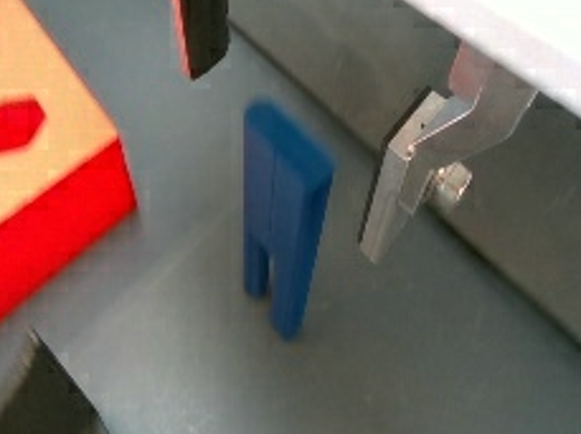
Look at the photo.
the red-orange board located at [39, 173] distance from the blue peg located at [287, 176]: 13.6 centimetres
